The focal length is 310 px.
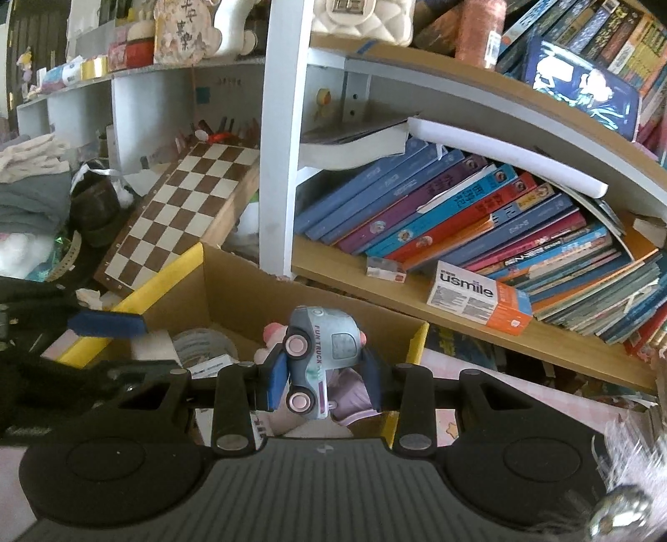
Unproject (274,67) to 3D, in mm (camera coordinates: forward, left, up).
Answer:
(263, 49, 215)

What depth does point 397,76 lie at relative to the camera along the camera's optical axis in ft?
1.108

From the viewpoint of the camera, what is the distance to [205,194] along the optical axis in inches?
15.26

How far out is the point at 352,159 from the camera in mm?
340

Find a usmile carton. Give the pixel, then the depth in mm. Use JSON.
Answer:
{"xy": [480, 300], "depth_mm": 358}

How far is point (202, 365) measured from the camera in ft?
0.689

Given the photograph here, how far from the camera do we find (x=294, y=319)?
5.63 inches

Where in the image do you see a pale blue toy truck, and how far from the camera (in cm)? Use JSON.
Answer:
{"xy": [321, 359], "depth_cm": 13.1}

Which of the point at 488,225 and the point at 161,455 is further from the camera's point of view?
the point at 488,225

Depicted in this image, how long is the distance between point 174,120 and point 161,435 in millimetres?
749

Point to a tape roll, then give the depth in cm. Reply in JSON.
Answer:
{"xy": [204, 342], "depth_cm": 31.0}

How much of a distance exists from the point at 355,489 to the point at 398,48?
316 millimetres

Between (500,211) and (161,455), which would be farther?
(500,211)

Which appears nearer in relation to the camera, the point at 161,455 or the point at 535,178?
the point at 161,455

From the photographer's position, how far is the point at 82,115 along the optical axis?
24.48 inches

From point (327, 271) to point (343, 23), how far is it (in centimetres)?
31.1

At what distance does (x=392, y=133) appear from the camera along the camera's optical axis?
308mm

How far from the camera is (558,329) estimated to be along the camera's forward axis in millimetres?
380

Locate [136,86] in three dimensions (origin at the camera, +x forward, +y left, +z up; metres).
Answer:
(0.461, 0.382, 0.392)

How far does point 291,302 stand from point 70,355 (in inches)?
8.07
